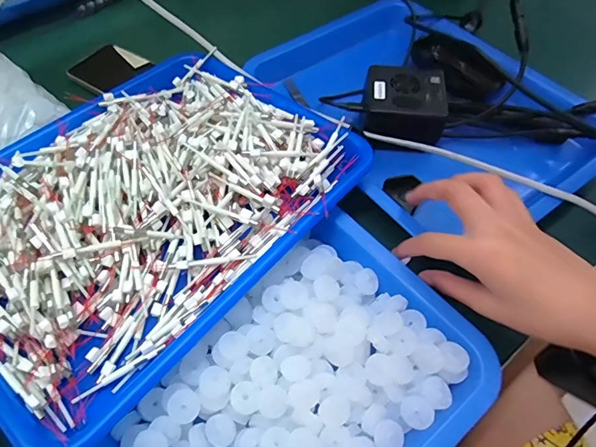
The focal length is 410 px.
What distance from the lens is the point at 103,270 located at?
287 millimetres

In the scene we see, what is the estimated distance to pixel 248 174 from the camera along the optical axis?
33.3 centimetres

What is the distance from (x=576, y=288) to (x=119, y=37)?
597 millimetres

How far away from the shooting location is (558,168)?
47.6cm

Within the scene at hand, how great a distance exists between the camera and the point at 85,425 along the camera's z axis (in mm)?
236

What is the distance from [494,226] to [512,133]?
0.22 m

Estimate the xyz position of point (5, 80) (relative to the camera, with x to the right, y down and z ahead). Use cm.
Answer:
(-26.5, -12.9, 35.9)

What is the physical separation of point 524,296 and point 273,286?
0.549 ft

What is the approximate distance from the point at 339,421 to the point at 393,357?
6.1cm

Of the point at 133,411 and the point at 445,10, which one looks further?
the point at 445,10

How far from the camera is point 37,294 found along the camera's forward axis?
26.5 centimetres

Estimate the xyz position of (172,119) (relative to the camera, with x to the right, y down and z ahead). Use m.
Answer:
(-0.116, -0.094, 0.372)

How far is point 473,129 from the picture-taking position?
45.8cm

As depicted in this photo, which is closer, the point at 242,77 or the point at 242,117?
the point at 242,117

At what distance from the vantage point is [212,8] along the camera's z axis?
67.0 centimetres

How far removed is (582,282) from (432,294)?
9.2cm

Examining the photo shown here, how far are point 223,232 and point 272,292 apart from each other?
2.37 inches

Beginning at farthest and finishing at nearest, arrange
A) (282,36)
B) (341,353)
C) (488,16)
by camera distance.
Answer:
(282,36) → (488,16) → (341,353)

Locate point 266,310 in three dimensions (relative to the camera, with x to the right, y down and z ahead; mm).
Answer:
(-24, 66, 306)

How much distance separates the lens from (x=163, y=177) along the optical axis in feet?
1.04

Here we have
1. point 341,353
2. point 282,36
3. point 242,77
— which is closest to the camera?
point 341,353

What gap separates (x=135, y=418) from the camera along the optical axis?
27.3 cm
